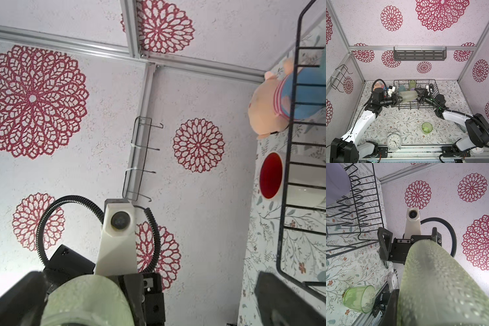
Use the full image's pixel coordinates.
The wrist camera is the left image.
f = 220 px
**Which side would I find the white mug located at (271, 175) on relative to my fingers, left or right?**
That's right.

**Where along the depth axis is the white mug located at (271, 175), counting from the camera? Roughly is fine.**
The white mug located at (271, 175) sits about 42 cm away.

